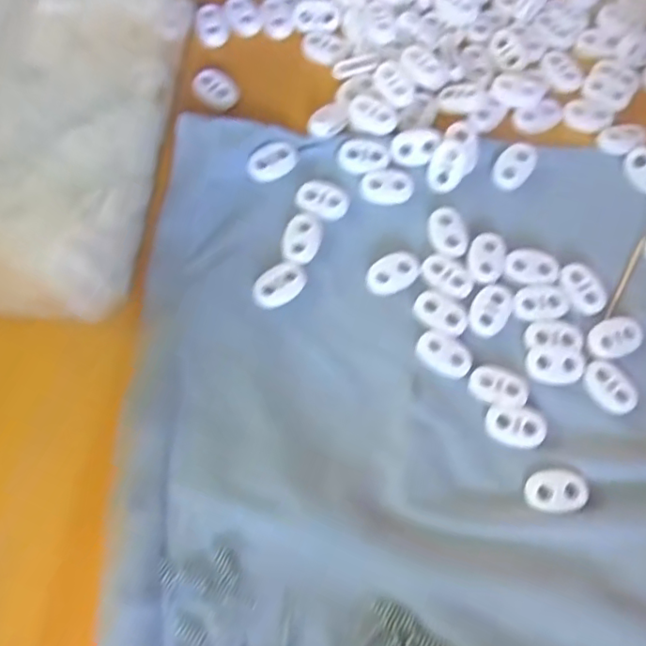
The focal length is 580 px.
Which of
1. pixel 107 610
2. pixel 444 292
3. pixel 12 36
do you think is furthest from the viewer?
pixel 12 36

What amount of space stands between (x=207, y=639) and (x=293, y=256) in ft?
0.481

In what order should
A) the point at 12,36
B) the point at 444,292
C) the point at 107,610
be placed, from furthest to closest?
the point at 12,36
the point at 444,292
the point at 107,610

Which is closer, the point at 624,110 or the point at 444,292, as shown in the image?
the point at 444,292

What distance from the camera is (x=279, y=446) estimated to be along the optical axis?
22.1 cm

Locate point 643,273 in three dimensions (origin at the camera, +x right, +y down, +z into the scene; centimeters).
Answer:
(13.4, -2.1, 24.4)

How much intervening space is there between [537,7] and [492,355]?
0.174 meters

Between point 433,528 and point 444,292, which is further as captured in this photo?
point 444,292

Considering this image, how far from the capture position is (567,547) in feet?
0.682

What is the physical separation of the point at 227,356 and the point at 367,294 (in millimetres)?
62

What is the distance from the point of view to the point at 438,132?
0.253 meters

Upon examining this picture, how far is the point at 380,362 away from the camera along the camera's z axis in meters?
0.230

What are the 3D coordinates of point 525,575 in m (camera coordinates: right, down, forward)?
(0.071, 0.089, 0.205)

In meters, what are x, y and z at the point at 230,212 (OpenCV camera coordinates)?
(-0.040, -0.047, 0.250)

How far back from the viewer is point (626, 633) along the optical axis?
0.657 ft

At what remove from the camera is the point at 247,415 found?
0.738 ft

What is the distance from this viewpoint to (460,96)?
0.859 feet

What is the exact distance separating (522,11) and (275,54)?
0.392 feet

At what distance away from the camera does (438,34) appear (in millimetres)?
275

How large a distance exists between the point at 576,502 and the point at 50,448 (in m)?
0.198

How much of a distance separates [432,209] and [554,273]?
57mm

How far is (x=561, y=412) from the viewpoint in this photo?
0.226 meters
